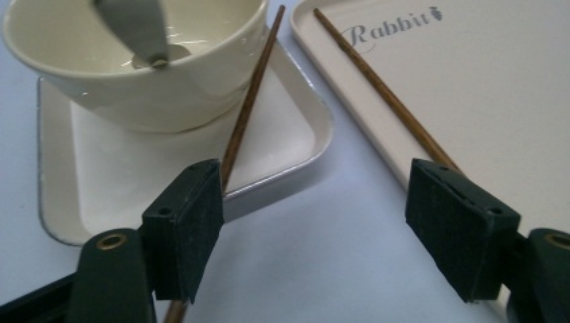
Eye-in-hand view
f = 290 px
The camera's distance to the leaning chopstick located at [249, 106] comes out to 7.3 inches.
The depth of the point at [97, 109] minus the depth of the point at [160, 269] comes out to 2.5 inches.
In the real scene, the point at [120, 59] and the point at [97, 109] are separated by 2.8 inches, point to point.
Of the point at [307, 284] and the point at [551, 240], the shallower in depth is the point at [551, 240].
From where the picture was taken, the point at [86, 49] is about 6.7 inches away.
